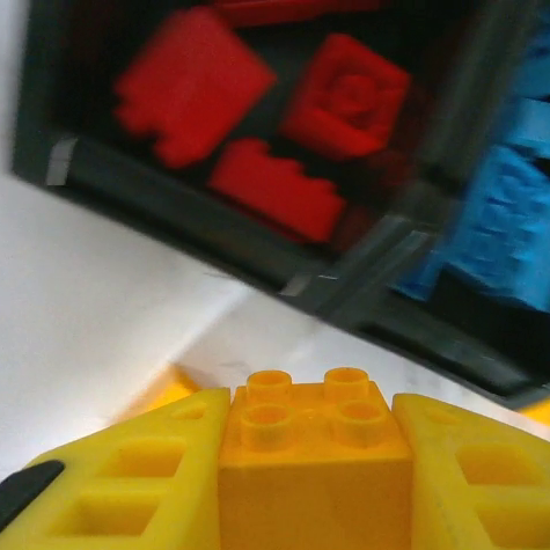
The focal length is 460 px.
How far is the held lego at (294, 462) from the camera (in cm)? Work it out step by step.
Real size ≈ 3.1 cm
Opposite edges: (220, 462), (410, 462)
Size in the image = 410 - 220 = 190 px
Depth = focal length * real size / size in the image = 460 * 3.1 / 190 = 7.5 cm
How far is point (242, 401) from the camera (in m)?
0.093
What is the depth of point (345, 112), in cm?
17.3
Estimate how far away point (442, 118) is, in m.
0.145
